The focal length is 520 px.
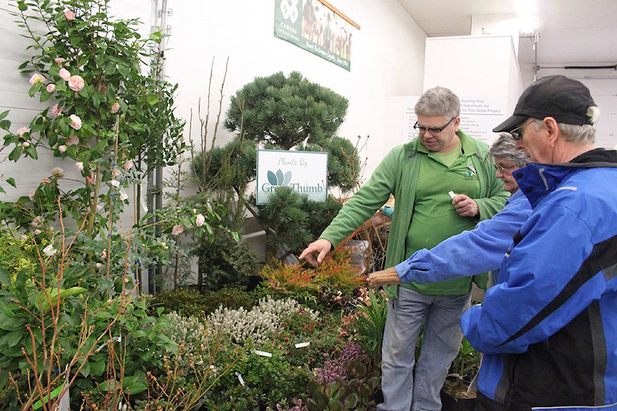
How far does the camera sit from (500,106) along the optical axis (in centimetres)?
709

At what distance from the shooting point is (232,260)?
3.51m

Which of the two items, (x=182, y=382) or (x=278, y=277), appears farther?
(x=278, y=277)

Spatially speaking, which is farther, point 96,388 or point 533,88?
point 96,388

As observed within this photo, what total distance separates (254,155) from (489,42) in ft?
16.5

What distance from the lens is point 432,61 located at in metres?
7.73

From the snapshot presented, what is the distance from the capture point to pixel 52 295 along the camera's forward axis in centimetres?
162

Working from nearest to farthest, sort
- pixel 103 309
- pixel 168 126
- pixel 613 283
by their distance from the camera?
1. pixel 613 283
2. pixel 103 309
3. pixel 168 126

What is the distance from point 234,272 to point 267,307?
0.48m

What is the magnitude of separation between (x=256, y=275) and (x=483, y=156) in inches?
81.3

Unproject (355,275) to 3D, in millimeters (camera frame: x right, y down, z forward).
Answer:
(372, 549, 4102)

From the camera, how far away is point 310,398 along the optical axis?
229cm

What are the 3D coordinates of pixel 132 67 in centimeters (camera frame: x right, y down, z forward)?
(-91, -72, 270)

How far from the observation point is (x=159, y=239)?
245cm

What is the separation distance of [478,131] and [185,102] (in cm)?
437

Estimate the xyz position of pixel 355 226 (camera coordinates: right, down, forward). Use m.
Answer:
(0.22, 0.10, 2.43)

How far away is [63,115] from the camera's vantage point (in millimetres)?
2527

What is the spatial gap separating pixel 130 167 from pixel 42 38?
836 mm

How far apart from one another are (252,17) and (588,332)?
4.28 m

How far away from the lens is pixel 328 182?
415cm

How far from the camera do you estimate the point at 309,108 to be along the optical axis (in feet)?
12.9

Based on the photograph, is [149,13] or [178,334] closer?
[178,334]

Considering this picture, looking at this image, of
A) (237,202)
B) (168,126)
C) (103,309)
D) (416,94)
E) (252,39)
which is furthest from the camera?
(416,94)
